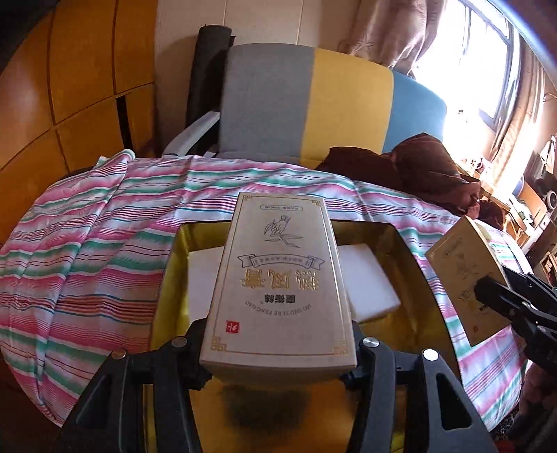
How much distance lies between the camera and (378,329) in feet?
0.69

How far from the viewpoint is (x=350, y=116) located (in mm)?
767

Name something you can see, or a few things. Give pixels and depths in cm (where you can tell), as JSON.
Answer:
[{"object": "gold-lettered carton", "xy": [280, 279], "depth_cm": 8.2}, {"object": "desk", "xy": [87, 251]}, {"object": "gold-lined tray", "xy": [414, 275], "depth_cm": 21.6}, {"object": "white foam block", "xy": [366, 279], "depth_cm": 21.9}]

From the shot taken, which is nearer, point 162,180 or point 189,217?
point 189,217

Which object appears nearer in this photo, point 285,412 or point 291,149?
point 285,412

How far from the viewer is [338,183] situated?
1.301ft

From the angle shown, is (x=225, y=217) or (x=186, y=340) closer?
(x=186, y=340)

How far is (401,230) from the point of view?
33.5 centimetres

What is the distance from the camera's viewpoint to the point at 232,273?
8.3 cm

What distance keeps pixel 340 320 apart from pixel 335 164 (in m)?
0.64

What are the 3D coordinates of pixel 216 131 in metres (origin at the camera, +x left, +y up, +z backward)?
(0.264, 0.513, -0.858)

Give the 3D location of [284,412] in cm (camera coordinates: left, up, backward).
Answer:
(-1.0, -15.2, -14.9)

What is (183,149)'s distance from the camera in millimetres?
544

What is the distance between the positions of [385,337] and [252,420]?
0.547ft

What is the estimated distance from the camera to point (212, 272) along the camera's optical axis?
21.5cm

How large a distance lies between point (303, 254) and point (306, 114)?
89.5 centimetres

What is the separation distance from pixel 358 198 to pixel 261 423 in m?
0.39

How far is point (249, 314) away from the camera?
71mm
